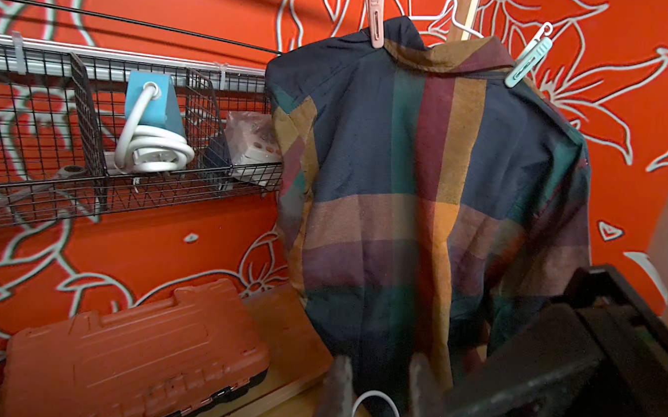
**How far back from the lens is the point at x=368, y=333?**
The point at x=368, y=333 sits 41.9 centimetres from the camera.

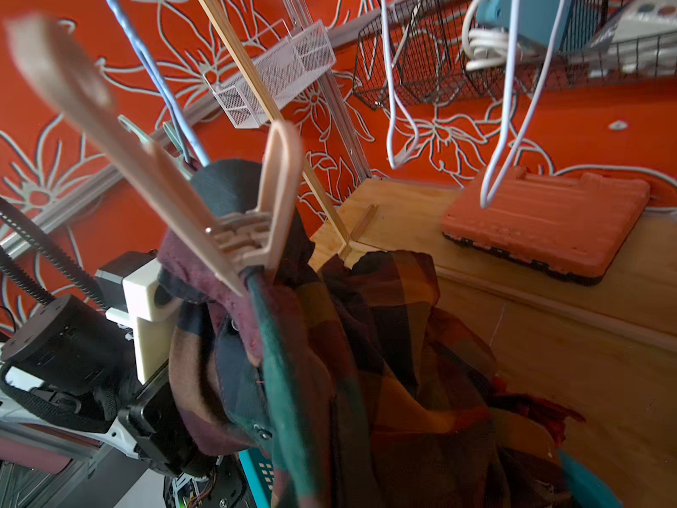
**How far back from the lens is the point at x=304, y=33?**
The point at x=304, y=33 sits 58.4 centimetres from the camera.

